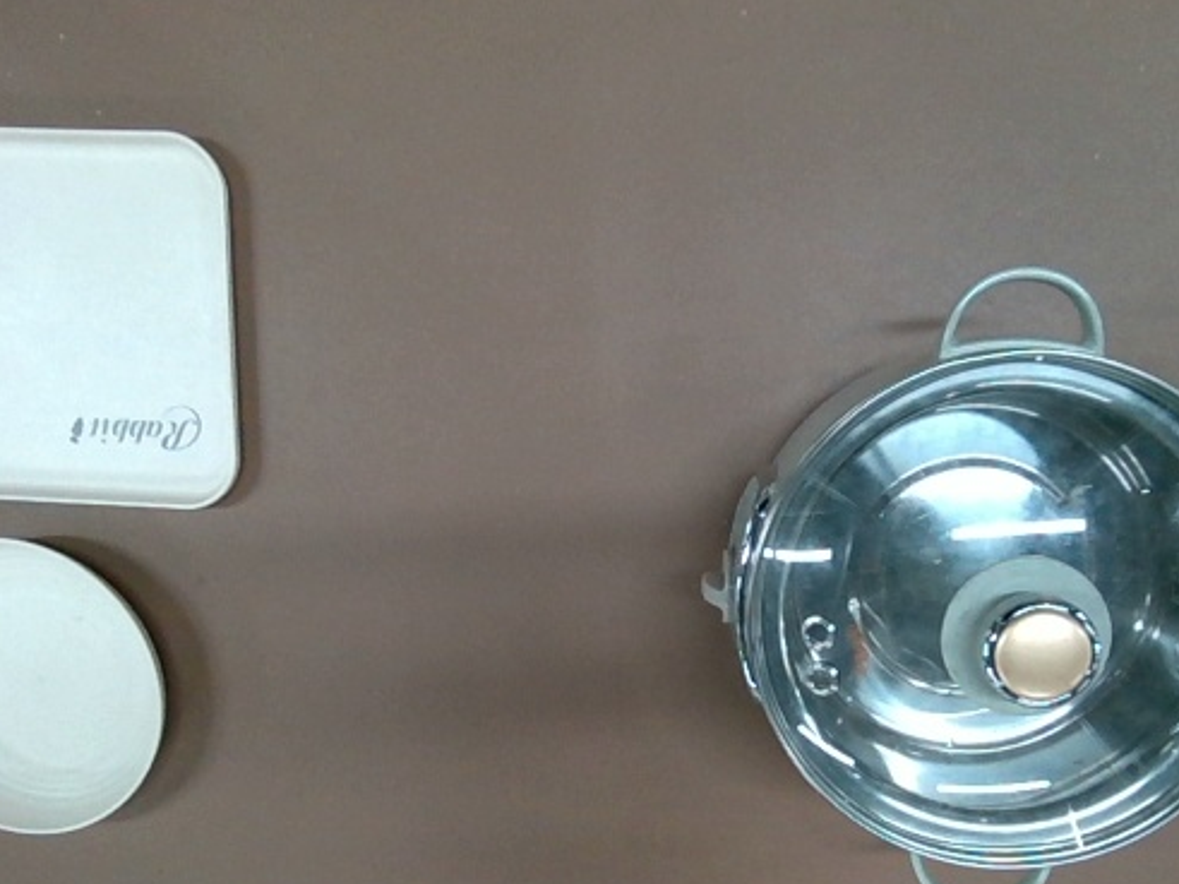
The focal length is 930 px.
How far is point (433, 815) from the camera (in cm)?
60.8
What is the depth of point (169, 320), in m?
0.56
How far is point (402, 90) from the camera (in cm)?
52.7
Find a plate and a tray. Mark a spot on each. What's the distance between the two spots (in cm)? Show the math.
Plate: pixel (30, 685), depth ≈ 61.2 cm
Tray: pixel (66, 306), depth ≈ 56.4 cm
Difference in the image plane ≈ 24.5 cm
Depth difference = 61.2 − 56.4 = 4.8 cm
Distance = √(difference in the image plane² + depth difference²) = √(24.5² + 4.8²) = 25.0 cm
